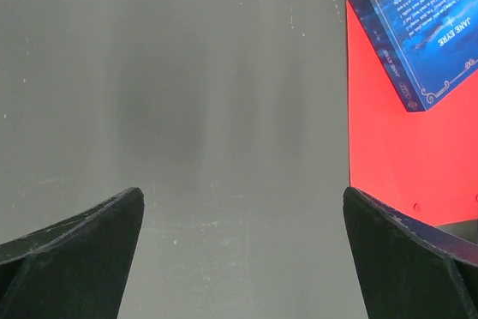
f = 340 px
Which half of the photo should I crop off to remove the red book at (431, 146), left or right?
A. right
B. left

A

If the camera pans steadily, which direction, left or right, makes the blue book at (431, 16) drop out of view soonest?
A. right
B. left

B

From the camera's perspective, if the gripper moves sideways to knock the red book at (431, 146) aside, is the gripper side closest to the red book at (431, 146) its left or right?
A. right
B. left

A

